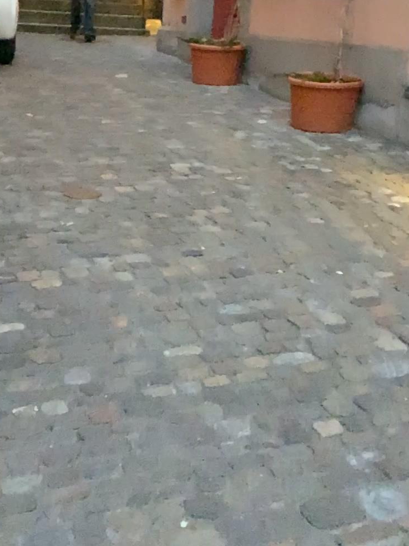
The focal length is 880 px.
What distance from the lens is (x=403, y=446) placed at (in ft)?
7.87

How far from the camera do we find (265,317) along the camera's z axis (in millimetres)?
3127

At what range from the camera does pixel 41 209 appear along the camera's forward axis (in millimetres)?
4073

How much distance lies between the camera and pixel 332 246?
385 cm

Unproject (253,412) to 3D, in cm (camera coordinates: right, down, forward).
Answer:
(13, 39, 251)

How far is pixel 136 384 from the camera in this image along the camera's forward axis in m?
2.63

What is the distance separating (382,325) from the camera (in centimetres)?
312

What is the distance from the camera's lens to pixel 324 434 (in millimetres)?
2429

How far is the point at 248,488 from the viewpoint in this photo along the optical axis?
2174 millimetres

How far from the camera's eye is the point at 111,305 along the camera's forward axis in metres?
3.15
